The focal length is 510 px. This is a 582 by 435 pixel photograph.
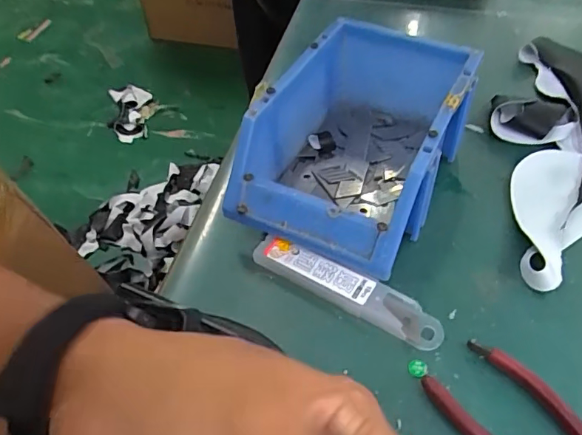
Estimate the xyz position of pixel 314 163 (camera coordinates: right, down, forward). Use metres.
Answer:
(0.019, -0.042, 0.394)

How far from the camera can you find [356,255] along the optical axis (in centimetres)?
30.7

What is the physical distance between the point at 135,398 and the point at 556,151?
0.365 metres

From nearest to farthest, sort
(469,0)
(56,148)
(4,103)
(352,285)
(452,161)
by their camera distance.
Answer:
(352,285), (452,161), (469,0), (56,148), (4,103)

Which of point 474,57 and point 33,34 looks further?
point 33,34

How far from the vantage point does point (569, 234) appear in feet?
1.106

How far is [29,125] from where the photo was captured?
5.199 ft

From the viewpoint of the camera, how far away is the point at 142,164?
4.983 feet

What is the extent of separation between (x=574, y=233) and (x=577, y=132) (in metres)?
0.106

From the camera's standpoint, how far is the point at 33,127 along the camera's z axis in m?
1.572

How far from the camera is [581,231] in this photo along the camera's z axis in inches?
13.47

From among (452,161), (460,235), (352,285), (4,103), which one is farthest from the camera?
(4,103)

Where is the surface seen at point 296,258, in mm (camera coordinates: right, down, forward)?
(4, 26, 330)

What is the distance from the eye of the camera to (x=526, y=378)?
27.1cm

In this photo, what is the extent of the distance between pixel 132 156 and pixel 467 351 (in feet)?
4.567

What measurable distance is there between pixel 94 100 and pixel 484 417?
1.603m

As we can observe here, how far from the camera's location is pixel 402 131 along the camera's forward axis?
0.416 metres

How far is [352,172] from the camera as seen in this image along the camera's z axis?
38.0cm

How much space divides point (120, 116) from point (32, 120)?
0.287 meters

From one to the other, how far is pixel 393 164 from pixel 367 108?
66 mm

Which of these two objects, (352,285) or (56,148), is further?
(56,148)

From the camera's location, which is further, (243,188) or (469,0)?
(469,0)

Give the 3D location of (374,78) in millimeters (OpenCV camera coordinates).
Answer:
(69, -115, 413)
